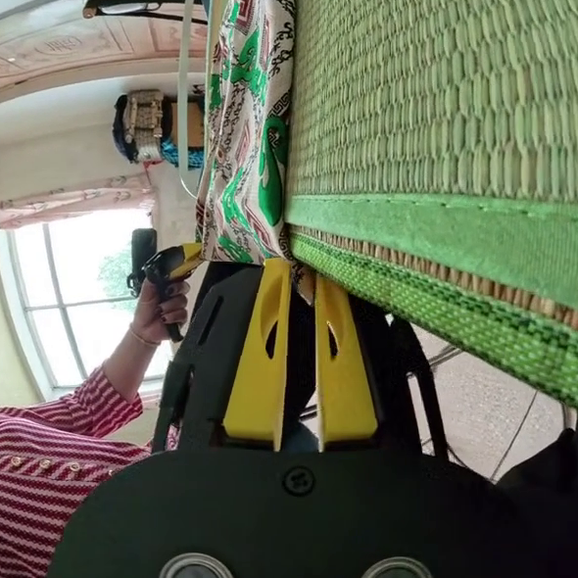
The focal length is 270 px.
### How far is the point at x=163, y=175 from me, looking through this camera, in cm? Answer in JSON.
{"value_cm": 214.0}

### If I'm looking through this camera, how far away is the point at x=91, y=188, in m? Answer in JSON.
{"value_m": 1.957}

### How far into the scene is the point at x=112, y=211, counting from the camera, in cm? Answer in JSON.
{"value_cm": 206.0}

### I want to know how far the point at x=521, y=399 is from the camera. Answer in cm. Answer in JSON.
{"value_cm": 44.4}

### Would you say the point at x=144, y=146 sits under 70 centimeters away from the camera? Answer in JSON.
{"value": false}

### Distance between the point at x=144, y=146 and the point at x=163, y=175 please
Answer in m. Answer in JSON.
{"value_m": 0.607}

